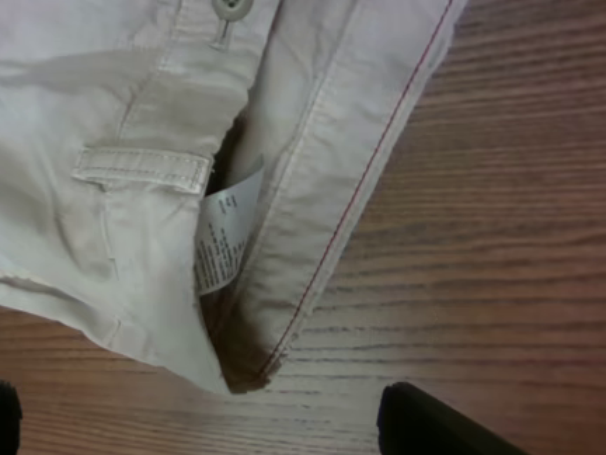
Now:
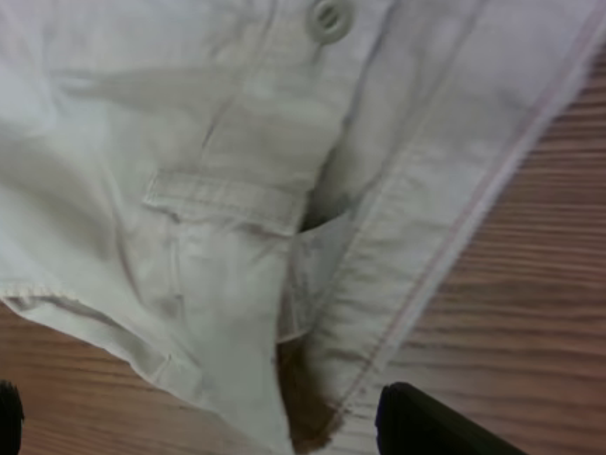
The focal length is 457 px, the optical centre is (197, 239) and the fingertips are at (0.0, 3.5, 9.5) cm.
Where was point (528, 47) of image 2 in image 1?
[406, 13]
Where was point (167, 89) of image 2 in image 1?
[91, 73]
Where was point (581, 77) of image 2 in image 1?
[450, 38]
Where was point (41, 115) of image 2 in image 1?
out of view
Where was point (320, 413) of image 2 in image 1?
[260, 359]
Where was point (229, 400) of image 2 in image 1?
[169, 351]
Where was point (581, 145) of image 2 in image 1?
[461, 97]
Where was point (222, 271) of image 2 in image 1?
[144, 230]
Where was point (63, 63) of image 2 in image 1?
out of view
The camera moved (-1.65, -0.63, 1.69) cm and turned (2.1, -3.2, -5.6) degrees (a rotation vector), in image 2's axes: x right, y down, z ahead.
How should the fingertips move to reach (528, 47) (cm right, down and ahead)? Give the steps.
Same point in image 1: (406, 13)
Lens distortion: small
Without the rotation = (406, 13) rotated by (-2.1, 3.2, 5.6) degrees = (455, 50)
Disparity in x = 455 − 528 = -73 px
Pixels from centre = 455 − 197 = 258 px
Depth = (focal length × move right − pixels from centre × move ahead) / disparity = (457 × (-1.65) − 258 × 1.69) / (-73) = (-754.05 − 436.02) / (-73) = -1190.07 / (-73) = 16.3 cm
Right of the camera ≈ 11.9 cm
Down from the camera ≈ -7.0 cm
Offset = (right, down, depth) − fingertips = (11.9, -7.0, 16.3) − (0.0, 3.5, 9.5) = (11.9, -10.5, 6.8) cm
Between the fingers? no
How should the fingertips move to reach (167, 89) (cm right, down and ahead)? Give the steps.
Same point in image 1: (91, 73)
Lens distortion: small
Without the rotation = (91, 73) rotated by (-2.1, 3.2, 5.6) degrees = (134, 85)
Disparity in x = 134 − 167 = -33 px
Pixels from centre = 134 − 197 = -63 px
Depth = (focal length × move right − pixels from centre × move ahead) / disparity = (457 × (-1.65) − (-63) × 1.69) / (-33) = (-754.05 − (-106.47)) / (-33) = -647.58 / (-33) = 19.6 cm
Right of the camera = (x − centre x) × depth / focal length = (167 − 197) × 19.6 / 457 = -1.3 cm
Down from the camera = (y − centre y) × depth / focal length = (89 − 239) × 19.6 / 457 = -6.4 cm
Offset = (right, down, depth) − fingertips = (-1.3, -6.4, 19.6) − (0.0, 3.5, 9.5) = (-1.3, -9.9, 10.1) cm
Between the fingers? no
